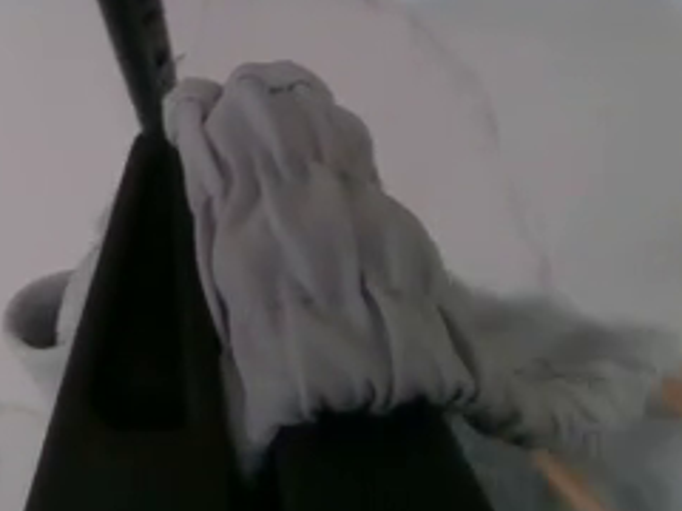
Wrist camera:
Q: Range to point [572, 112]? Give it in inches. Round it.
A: 52 in
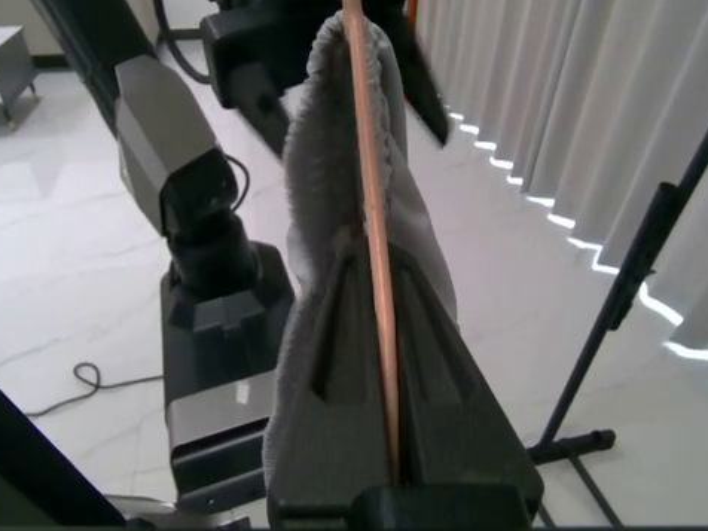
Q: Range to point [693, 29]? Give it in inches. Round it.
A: 51 in
